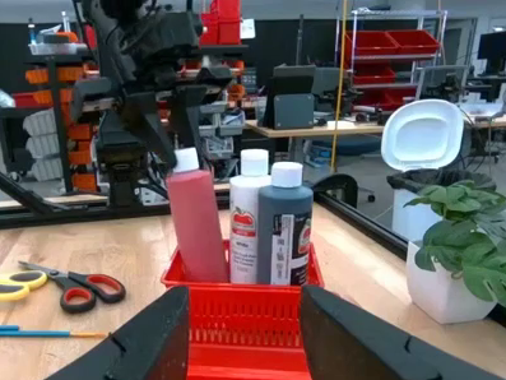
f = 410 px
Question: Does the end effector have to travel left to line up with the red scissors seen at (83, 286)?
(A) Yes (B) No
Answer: (A) Yes

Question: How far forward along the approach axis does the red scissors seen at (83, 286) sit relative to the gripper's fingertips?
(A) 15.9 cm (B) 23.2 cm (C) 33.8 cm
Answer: (C) 33.8 cm

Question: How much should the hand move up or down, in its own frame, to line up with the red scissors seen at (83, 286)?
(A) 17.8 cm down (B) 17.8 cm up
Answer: (A) 17.8 cm down

